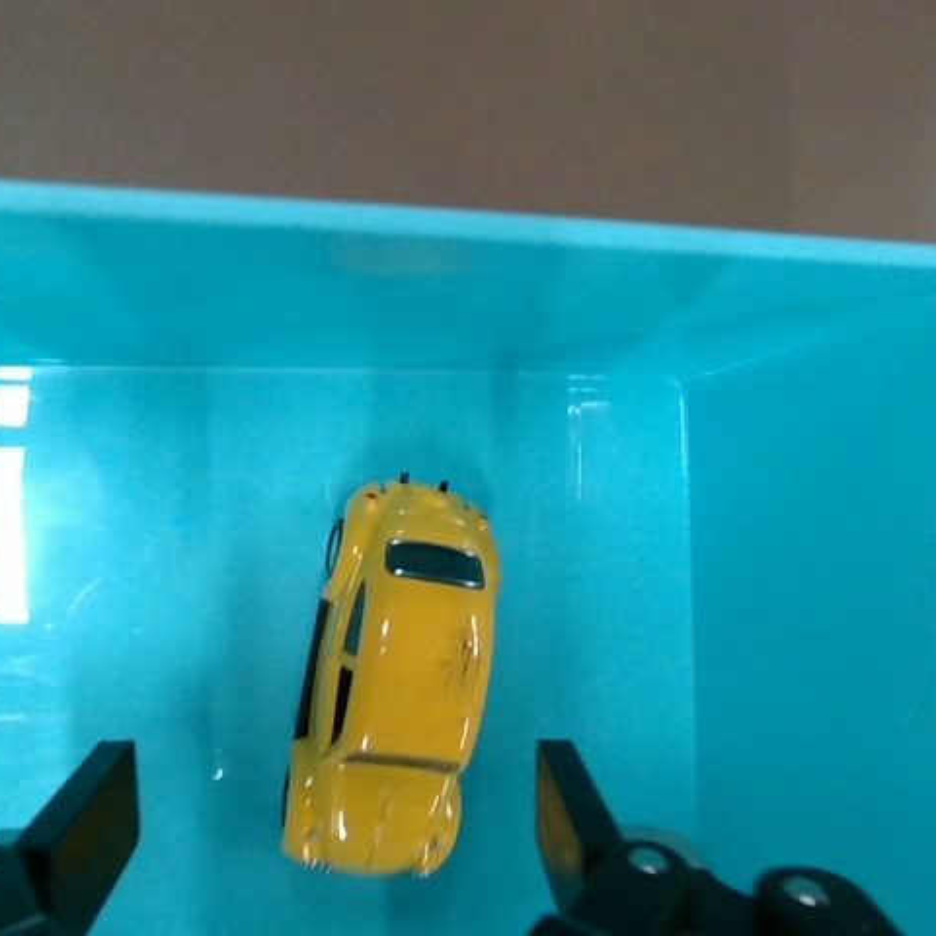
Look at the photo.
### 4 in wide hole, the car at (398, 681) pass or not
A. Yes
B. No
A. Yes

